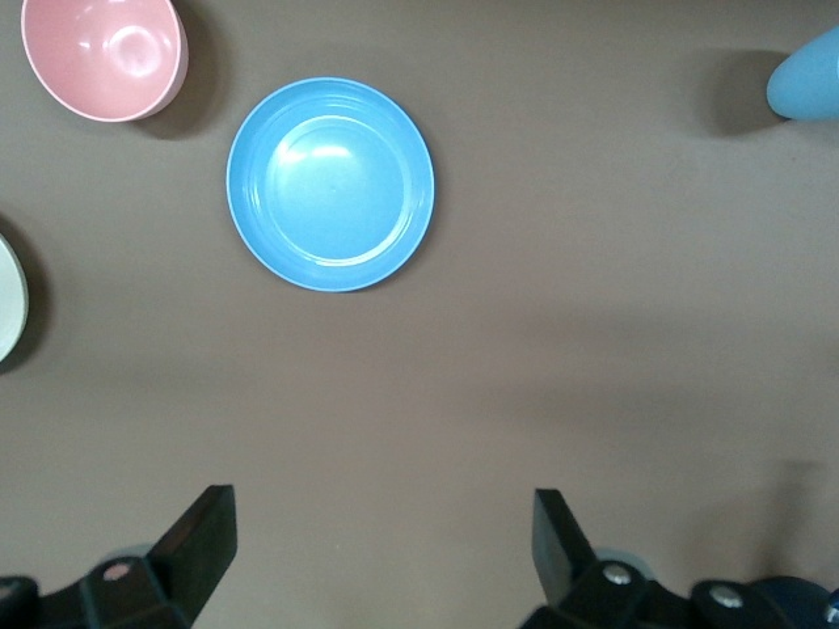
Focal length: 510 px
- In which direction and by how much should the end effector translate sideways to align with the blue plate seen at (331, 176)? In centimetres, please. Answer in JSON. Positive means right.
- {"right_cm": -7.6}
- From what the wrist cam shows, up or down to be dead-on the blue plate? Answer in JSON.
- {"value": "up"}
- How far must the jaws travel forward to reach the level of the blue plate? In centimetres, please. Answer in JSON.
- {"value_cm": 35.2}
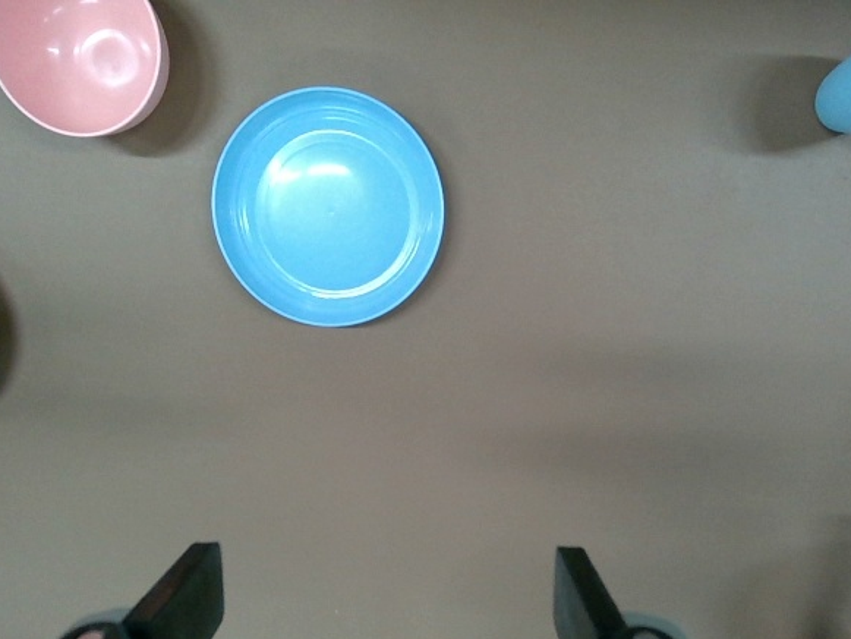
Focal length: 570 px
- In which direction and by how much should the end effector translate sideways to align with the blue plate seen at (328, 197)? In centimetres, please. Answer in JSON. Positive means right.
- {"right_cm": -7.6}
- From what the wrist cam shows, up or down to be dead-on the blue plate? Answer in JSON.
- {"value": "up"}
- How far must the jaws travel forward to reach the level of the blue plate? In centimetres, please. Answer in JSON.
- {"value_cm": 35.2}
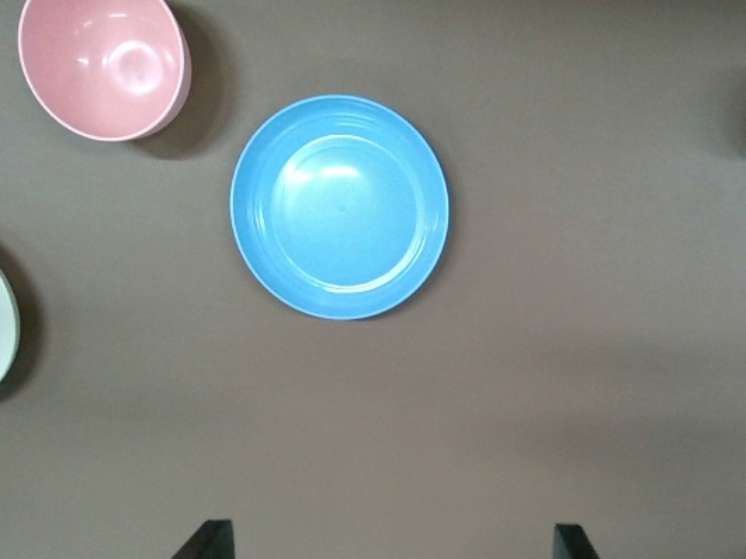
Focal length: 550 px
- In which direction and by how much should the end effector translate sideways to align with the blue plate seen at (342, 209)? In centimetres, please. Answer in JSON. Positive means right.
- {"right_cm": -7.2}
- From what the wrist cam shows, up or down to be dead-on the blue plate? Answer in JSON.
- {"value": "up"}
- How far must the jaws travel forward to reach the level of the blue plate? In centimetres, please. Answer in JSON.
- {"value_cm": 36.2}
